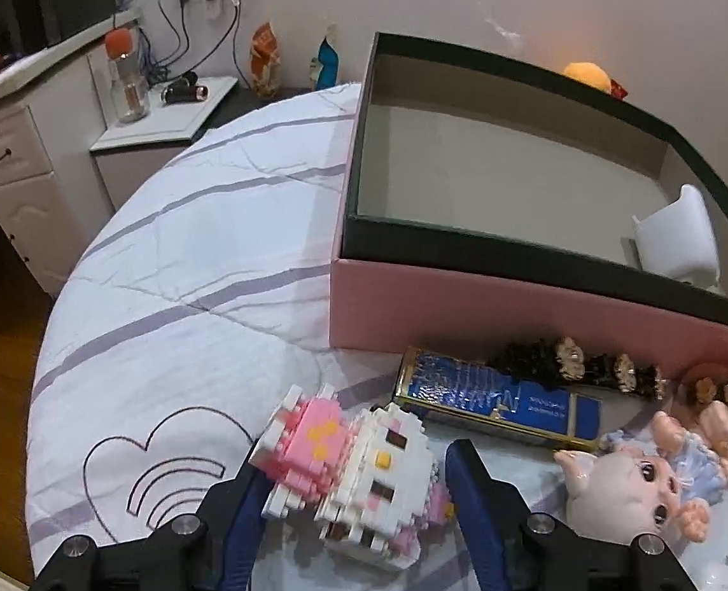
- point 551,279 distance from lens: 110 mm.
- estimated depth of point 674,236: 157 mm.
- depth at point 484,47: 853 mm.
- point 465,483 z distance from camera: 89 mm.
